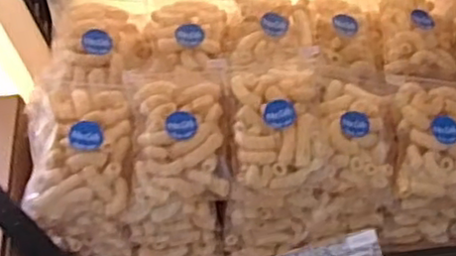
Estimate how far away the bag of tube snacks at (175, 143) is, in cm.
60.7
